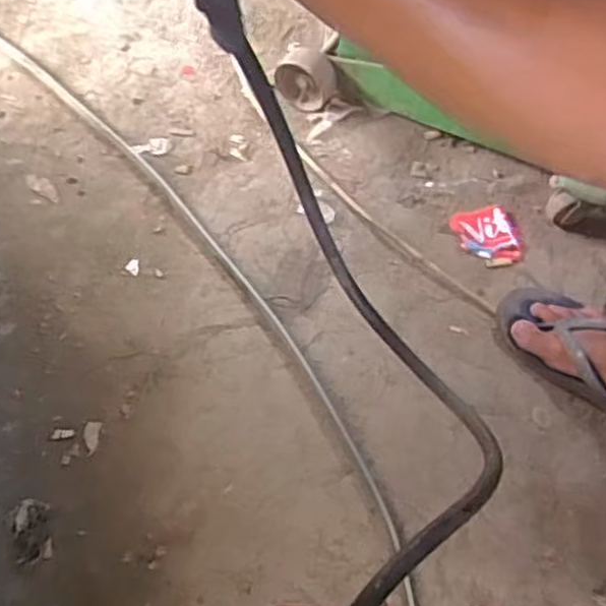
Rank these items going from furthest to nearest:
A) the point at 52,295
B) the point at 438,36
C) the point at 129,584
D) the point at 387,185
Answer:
the point at 387,185
the point at 52,295
the point at 129,584
the point at 438,36

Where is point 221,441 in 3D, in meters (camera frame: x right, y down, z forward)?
(-0.093, 0.160, 0.821)

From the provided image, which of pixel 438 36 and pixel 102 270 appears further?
pixel 102 270

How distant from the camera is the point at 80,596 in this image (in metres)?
0.745

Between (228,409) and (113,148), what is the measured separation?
464 mm

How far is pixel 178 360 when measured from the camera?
2.891 feet

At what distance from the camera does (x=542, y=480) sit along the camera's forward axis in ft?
2.579

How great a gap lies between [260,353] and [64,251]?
31.3 cm

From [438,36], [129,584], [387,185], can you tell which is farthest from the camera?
[387,185]

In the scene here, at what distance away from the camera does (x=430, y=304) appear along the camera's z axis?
36.73 inches

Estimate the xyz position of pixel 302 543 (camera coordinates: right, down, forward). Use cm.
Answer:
(0.0, 25.6, 75.7)

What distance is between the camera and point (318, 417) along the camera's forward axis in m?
0.826

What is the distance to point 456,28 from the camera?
378 millimetres

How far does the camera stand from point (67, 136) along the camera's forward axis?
108.1cm

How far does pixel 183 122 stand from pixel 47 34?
295 millimetres

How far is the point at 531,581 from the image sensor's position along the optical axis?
28.63 inches

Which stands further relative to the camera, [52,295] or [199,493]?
[52,295]

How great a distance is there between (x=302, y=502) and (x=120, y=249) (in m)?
0.428

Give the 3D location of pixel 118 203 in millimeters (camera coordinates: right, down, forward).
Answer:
(-259, -140, 1018)

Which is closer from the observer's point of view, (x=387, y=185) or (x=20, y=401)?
(x=20, y=401)

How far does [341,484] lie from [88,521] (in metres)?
0.276

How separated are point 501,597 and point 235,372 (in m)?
0.387

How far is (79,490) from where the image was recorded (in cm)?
80.1
